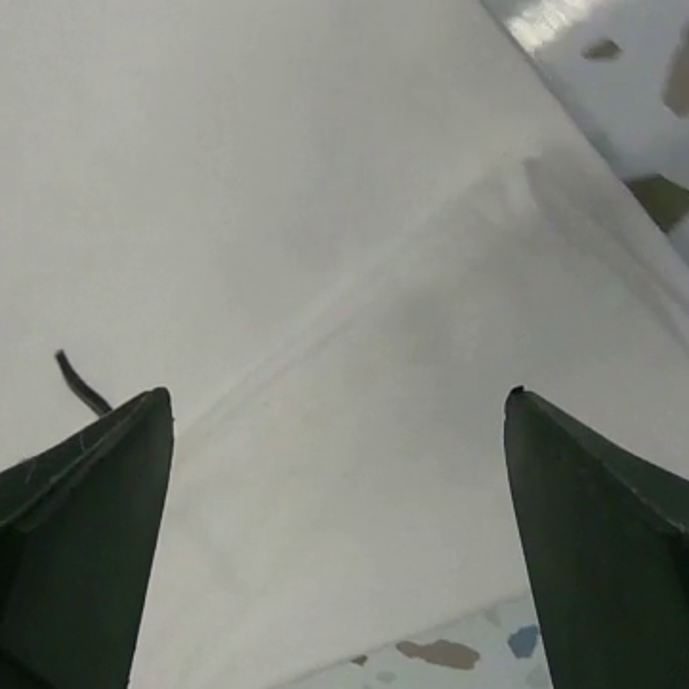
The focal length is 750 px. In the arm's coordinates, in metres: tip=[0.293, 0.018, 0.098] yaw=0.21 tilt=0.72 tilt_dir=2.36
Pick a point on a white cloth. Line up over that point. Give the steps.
White cloth: at (113, 104)
Where the gripper would land: (463, 300)
Offset right in the picture ≈ -0.123 m
Offset up in the picture ≈ 0.055 m
Picture right, in the arm's axes = (cos(yaw), sin(yaw)) = (cos(0.21), sin(0.21)) = (0.978, 0.208)
Picture up, in the arm's axes = (-sin(yaw), cos(yaw)) = (-0.208, 0.978)
Move = offset right × picture right + offset up × picture up = -0.123 × (0.978, 0.208) + 0.055 × (-0.208, 0.978) = (-0.132, 0.028) m
Target = tip + move = (0.293, 0.018) + (-0.132, 0.028) = (0.161, 0.046) m
Length of the move = √((-0.132)² + 0.028²) = 0.135 m
Lined up before moving (within 0.02 m)? 0.135 ≥ 0.02, so no
